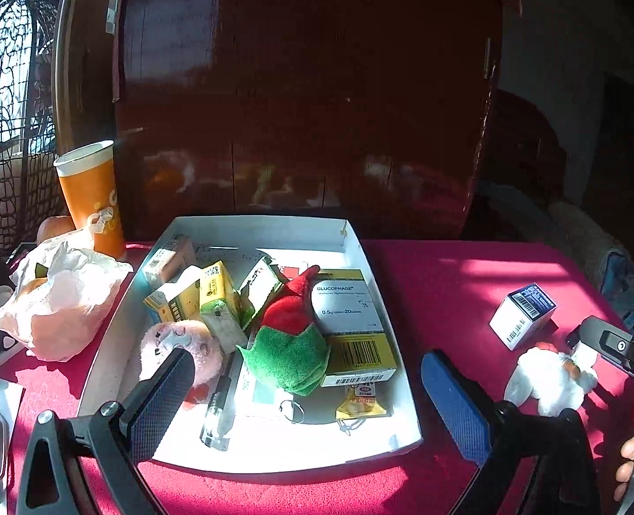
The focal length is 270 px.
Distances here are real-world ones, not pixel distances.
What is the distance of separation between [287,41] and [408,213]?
0.307 meters

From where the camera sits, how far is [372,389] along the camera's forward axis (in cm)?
19.2

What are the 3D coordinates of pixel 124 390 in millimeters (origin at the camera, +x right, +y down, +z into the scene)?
(-173, 118, 178)

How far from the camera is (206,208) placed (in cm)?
36.1

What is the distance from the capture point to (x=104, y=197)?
25.2 centimetres

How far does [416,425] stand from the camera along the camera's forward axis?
0.497ft

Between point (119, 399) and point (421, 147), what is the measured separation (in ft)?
1.543

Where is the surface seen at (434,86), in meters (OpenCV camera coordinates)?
(0.164, -0.239, 0.298)

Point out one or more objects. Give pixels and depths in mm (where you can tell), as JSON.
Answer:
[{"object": "Glucophage box", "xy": [351, 320], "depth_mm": 218}, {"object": "pink plush", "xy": [185, 343]}, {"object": "apple", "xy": [55, 227]}, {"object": "dark wooden cabinet", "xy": [302, 104], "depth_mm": 301}, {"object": "white tray", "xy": [267, 229], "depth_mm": 379}, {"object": "orange cup", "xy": [90, 196], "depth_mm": 234}]

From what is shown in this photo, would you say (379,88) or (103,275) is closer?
(103,275)

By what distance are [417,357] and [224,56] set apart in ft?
1.325

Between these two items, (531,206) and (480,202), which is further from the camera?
(531,206)

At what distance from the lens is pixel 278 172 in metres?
0.349

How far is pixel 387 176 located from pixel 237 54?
264 mm

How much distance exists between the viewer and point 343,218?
40.3 centimetres

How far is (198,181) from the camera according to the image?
0.336 metres

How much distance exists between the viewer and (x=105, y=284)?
0.701 ft
